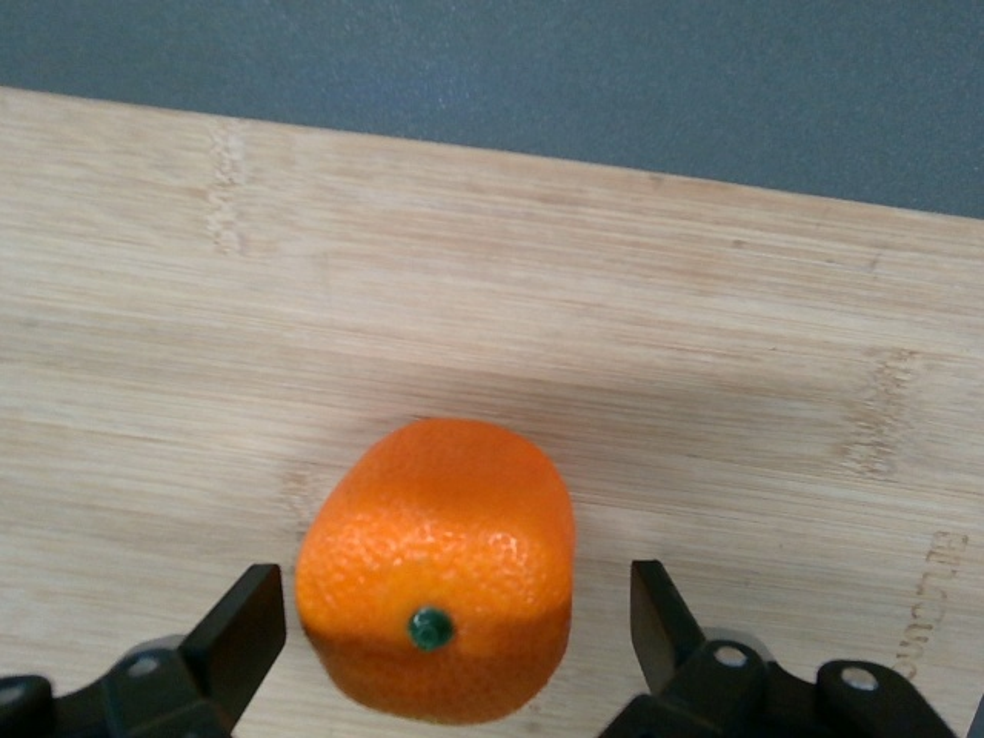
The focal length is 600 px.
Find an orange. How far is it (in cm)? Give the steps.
Position in the image: (435, 561)
Opposite edges: (299, 559), (570, 580)
Size in pixels = sqrt((570 - 299)^2 + (580 - 559)^2) = 272 px
Real size: about 5.8 cm
Depth = focal length * real size / size in pixels = 600 * 5.8 / 272 = 12.8 cm
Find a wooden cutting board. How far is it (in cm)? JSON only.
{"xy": [743, 368], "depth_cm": 16.0}
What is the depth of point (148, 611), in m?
0.188
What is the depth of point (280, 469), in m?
0.174
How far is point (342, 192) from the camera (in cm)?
15.5
